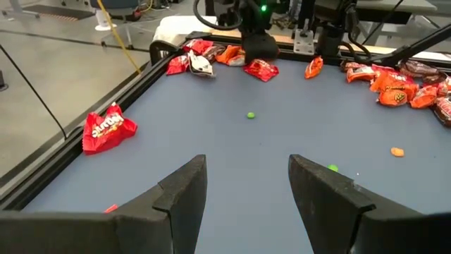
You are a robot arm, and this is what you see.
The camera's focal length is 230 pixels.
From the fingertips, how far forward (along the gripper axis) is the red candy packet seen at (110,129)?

8.4 inches

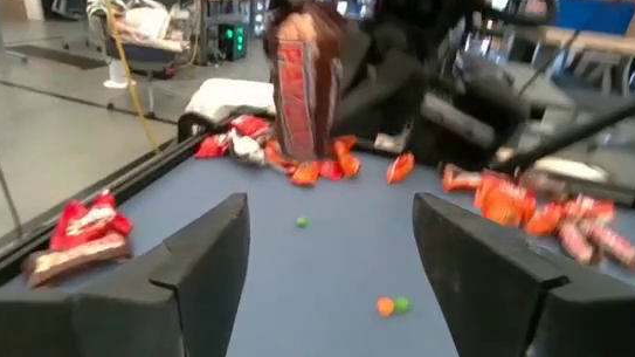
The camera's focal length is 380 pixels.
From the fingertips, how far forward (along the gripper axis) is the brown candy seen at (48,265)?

7.6 inches

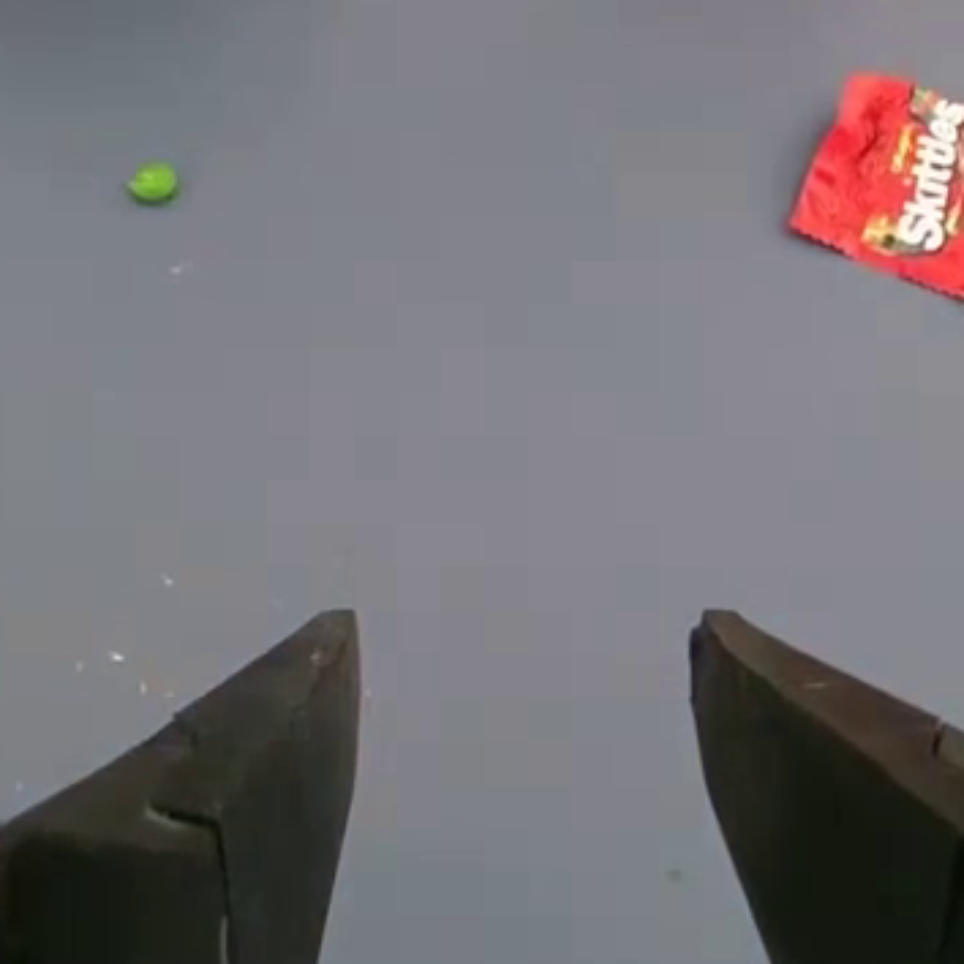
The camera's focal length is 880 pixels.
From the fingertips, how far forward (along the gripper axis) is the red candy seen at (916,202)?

8.3 inches

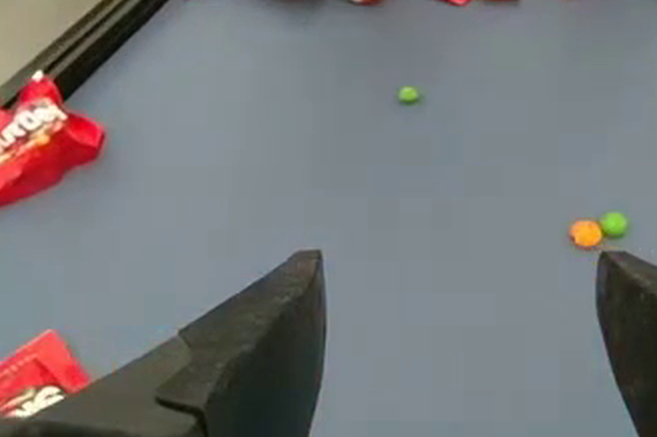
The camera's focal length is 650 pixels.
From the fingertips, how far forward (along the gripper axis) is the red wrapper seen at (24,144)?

9.5 inches

